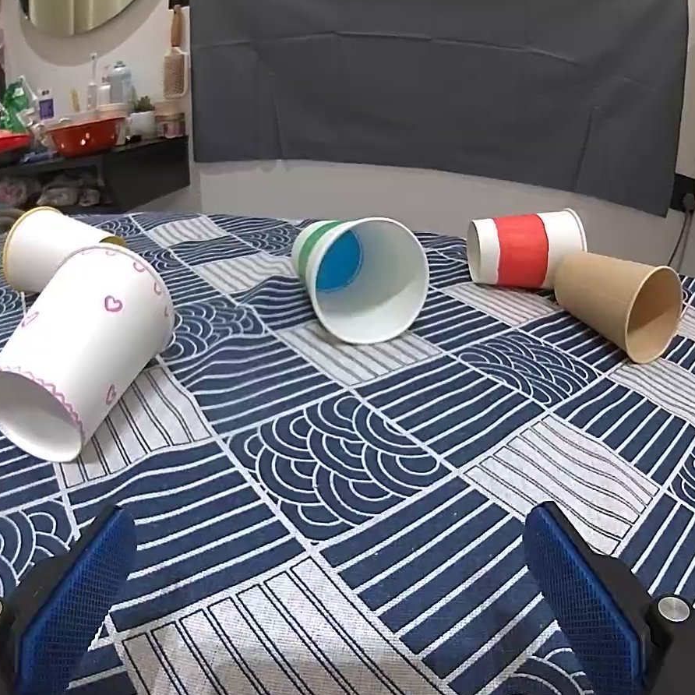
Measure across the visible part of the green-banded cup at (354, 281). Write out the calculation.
Real size ~ 7.8 cm
Opposite edges: (302, 285), (429, 276)
Size in pixels = sqrt((429 - 302)**2 + (285 - 276)**2) = 127 px
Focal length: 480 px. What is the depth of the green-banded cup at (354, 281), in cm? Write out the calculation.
Depth = focal length * real size / size in pixels = 480 * 7.8 / 127 = 29.5 cm
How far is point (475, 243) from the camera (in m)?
0.37
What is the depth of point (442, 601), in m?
0.14
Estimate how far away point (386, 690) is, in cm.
11.5
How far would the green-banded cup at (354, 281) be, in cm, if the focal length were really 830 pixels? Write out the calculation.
Depth = focal length * real size / size in pixels = 830 * 7.8 / 127 = 51.0 cm
